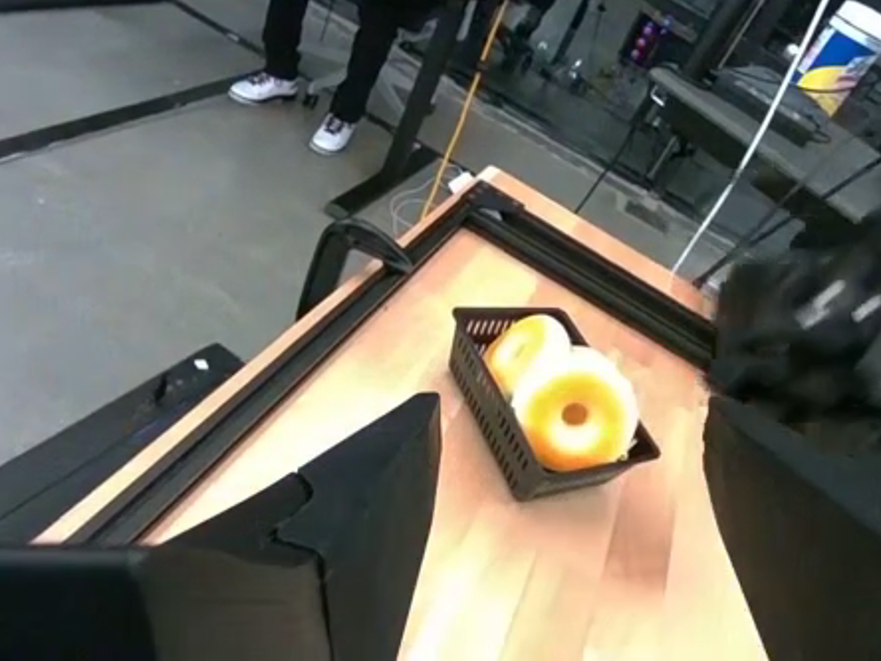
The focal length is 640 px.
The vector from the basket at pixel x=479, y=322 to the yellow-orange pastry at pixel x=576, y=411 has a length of 11.6 cm.
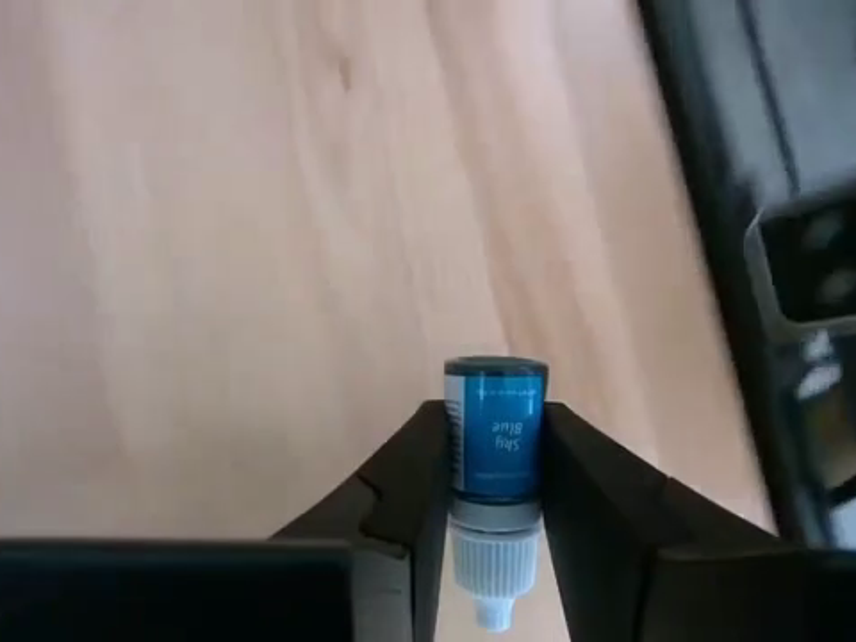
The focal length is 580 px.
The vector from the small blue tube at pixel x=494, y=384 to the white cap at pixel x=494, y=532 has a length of 2.3 cm.
